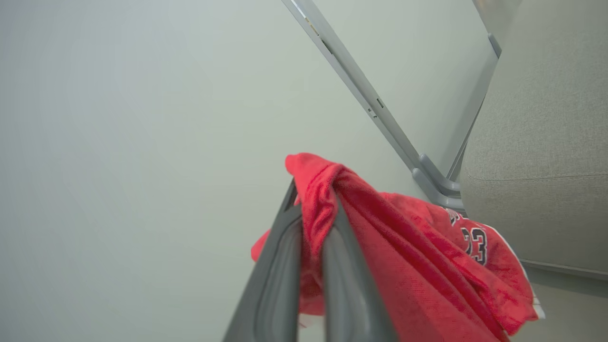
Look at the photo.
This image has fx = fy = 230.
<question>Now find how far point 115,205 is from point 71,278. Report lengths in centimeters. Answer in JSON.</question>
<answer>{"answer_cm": 12.6}</answer>
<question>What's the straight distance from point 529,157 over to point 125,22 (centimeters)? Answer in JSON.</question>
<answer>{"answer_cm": 77.4}</answer>
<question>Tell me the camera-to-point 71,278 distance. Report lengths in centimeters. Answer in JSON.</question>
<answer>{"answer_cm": 33.9}</answer>
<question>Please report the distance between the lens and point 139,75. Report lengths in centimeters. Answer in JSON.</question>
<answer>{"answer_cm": 40.8}</answer>
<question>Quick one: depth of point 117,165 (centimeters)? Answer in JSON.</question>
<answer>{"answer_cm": 38.2}</answer>
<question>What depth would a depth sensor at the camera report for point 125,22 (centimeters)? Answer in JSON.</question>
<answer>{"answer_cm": 40.1}</answer>
